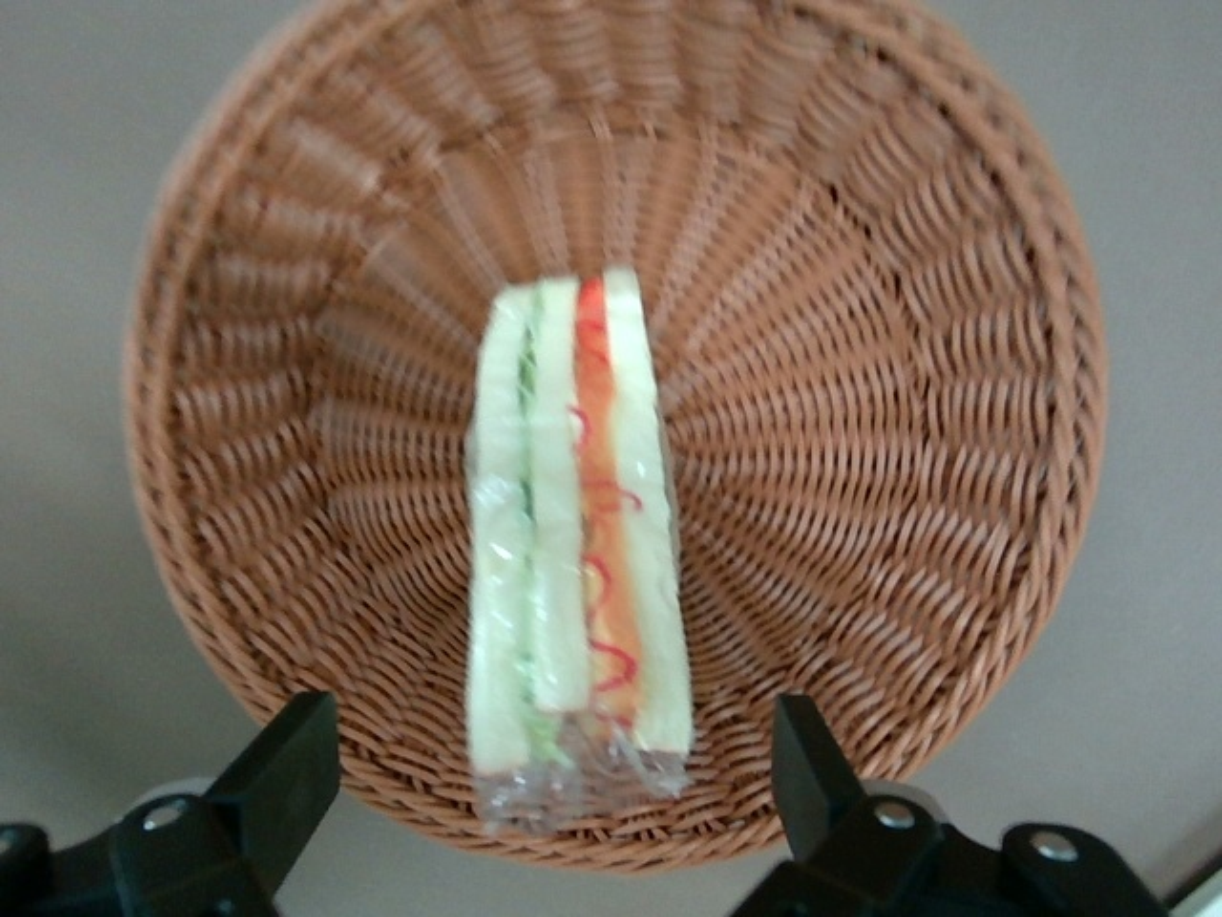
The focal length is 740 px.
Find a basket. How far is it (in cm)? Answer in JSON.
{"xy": [917, 440], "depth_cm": 26.1}
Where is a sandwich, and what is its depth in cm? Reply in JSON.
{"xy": [573, 556], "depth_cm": 17.6}
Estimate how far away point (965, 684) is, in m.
0.235
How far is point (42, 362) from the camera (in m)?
0.276
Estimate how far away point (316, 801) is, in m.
0.139
